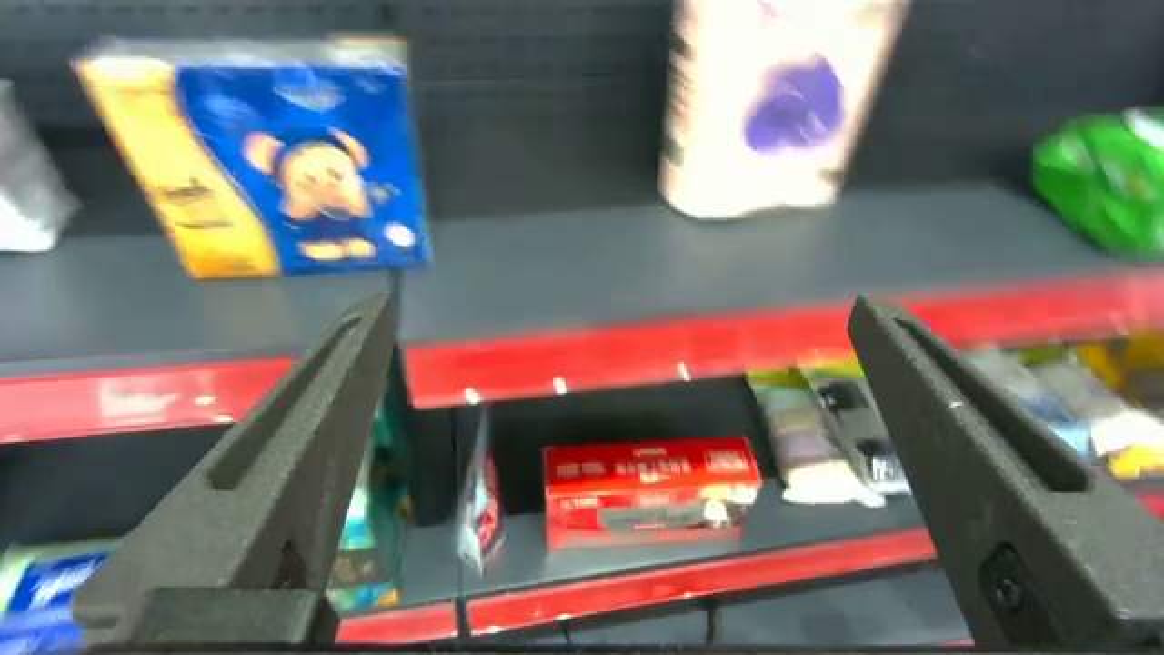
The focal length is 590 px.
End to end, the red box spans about two hundred forty millimetres.
